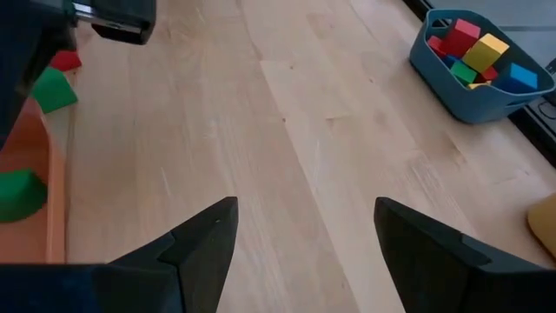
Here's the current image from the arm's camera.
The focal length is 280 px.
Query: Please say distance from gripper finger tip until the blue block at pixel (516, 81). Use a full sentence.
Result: Measured from the fingertips, the blue block at pixel (516, 81) is 12.9 inches away.
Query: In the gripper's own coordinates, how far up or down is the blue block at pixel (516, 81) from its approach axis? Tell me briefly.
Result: Go 1.0 inches up.
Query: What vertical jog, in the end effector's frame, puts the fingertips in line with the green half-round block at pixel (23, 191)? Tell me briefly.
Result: It's 1.2 inches down.
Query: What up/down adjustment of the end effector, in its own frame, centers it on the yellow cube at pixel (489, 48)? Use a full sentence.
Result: Looking through the wrist camera, the vertical separation between the gripper's forward line and the yellow cube at pixel (489, 48) is 2.4 inches up.
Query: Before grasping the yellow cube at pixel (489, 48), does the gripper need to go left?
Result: no
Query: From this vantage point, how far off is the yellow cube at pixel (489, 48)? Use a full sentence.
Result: From the lens, the yellow cube at pixel (489, 48) is about 12.8 inches away.
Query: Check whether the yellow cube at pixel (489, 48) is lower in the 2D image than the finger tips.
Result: No.
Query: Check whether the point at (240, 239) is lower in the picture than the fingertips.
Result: Yes.
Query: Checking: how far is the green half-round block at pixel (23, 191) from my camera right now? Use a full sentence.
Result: The range from the camera to the green half-round block at pixel (23, 191) is 7.2 inches.
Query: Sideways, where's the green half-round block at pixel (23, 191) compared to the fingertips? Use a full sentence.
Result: The arm's lateral step to align the jaws with the green half-round block at pixel (23, 191) is 7.1 inches to the left.
